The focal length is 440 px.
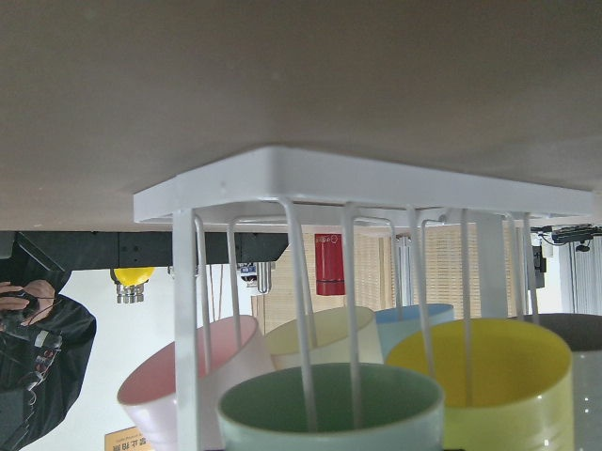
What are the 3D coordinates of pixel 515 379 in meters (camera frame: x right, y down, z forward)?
(0.099, 0.070, 0.201)

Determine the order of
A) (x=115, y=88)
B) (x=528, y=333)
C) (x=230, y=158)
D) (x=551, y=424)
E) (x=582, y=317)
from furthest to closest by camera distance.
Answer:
(x=582, y=317)
(x=528, y=333)
(x=551, y=424)
(x=230, y=158)
(x=115, y=88)

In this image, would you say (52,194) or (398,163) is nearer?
(398,163)

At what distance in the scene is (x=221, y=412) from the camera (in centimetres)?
14.4

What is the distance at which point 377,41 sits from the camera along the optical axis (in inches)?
2.49

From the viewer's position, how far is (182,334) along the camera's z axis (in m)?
0.167

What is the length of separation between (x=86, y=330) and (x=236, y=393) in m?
1.608

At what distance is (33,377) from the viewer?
1.052 meters

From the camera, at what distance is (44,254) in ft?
1.629

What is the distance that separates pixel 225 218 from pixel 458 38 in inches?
7.71

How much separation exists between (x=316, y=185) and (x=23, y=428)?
3.775ft

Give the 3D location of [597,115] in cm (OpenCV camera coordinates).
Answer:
(7.0, -2.7, 10.3)

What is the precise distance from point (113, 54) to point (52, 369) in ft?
5.666

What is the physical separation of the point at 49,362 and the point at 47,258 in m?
0.759

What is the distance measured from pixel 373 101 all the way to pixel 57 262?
0.509 meters

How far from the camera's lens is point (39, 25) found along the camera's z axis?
56mm

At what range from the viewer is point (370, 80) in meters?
0.078

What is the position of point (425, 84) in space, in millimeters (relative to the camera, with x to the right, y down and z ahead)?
(23, -26, 80)

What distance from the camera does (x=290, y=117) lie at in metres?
0.099

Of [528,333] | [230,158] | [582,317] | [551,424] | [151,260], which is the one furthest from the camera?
[151,260]

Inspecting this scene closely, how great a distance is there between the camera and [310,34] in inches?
2.39

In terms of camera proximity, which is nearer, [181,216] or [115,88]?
[115,88]

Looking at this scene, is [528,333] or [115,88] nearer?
[115,88]
